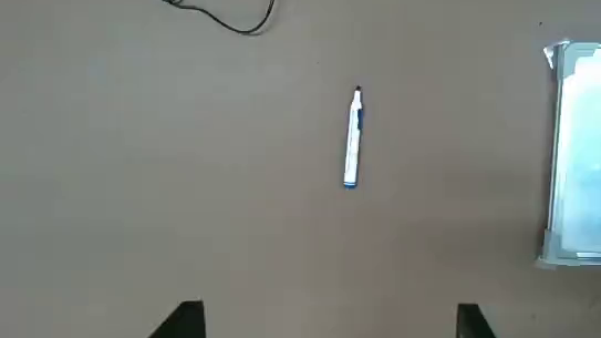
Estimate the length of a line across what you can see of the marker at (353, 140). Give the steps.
True size ≈ 13.7 cm
Edge pixels: (349, 188), (358, 87)
Apparent size = √((358 - 349)² + (188 - 87)²) = 101 px
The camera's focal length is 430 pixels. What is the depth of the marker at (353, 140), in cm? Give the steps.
Depth = focal length · true size / apparent size = 430 · 13.7 / 101 = 58.3 cm
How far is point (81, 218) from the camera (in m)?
0.611
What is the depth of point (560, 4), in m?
0.558
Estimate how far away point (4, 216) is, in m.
0.614
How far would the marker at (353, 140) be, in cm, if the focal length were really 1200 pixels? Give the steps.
Depth = focal length · true size / apparent size = 1200 · 13.7 / 101 = 162.8 cm
